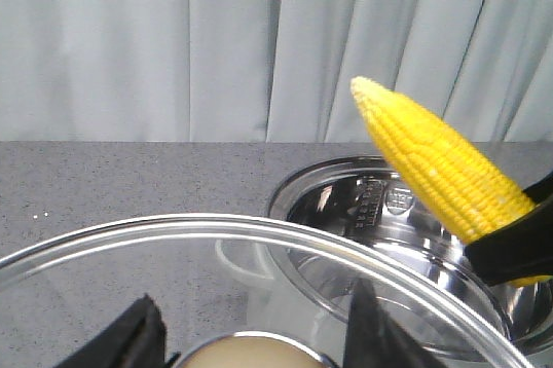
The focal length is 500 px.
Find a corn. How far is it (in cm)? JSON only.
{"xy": [457, 184], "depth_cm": 32.3}
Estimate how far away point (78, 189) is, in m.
0.627
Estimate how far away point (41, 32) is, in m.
0.624
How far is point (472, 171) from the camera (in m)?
0.321
